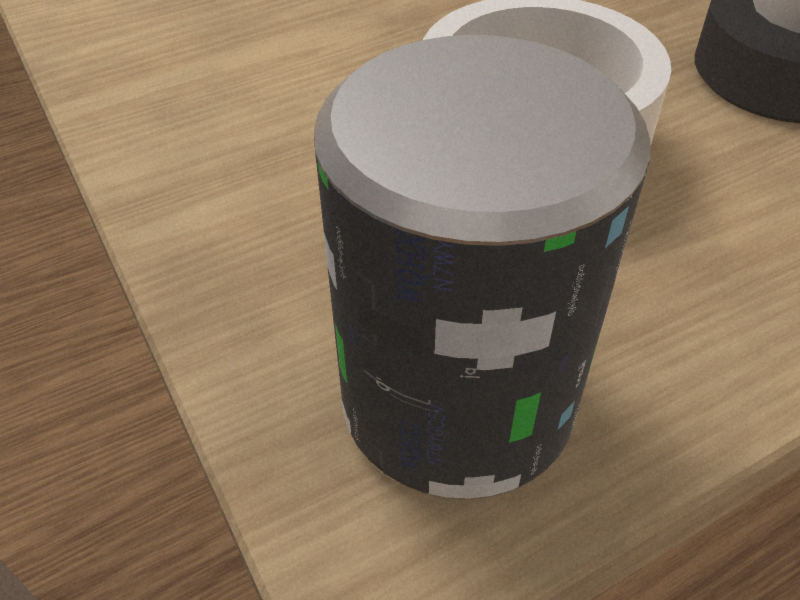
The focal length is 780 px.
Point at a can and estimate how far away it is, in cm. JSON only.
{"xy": [472, 252], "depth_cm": 15.0}
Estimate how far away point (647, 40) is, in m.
0.309
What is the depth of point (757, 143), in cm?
34.2
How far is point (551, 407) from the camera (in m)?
0.200
